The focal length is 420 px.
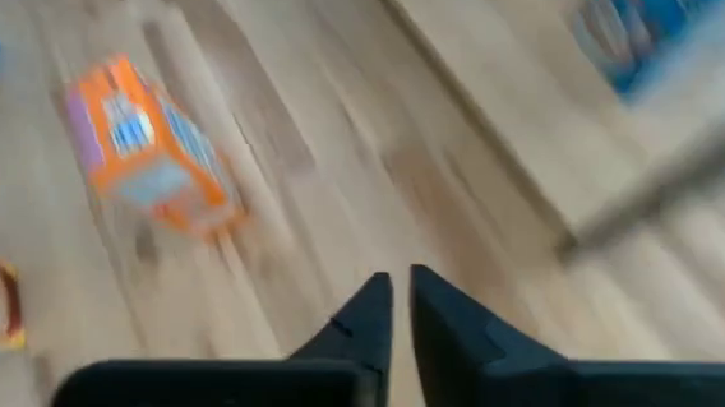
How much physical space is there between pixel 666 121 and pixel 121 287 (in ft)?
1.35

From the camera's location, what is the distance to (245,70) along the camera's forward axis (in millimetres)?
380

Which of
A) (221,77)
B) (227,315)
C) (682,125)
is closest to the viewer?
(682,125)

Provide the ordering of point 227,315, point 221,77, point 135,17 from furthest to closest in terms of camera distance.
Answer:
point 135,17 → point 221,77 → point 227,315

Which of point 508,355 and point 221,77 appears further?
point 221,77

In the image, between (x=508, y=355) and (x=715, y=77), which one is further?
(x=715, y=77)

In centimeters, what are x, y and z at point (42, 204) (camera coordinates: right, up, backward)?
(-28.4, -0.1, -36.1)

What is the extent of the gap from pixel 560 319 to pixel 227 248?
249 mm

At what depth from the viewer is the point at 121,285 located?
1.073 feet

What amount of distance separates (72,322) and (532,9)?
0.43 meters

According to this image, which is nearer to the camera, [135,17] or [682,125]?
[682,125]

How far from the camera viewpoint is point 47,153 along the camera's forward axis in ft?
1.24

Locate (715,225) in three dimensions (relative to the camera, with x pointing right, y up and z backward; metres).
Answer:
(0.244, -0.015, -0.285)

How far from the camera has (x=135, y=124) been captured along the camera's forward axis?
0.728 ft

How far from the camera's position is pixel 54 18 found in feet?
1.43

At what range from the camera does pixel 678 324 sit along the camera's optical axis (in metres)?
0.27

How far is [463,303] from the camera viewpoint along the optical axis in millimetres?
81

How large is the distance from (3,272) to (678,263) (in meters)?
0.51

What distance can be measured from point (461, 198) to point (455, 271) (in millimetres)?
56

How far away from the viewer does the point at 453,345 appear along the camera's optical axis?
0.212 ft

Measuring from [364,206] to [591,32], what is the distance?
0.19 m

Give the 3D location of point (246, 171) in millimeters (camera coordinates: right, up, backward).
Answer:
(-97, 26, -346)

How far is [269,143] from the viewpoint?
0.35 m
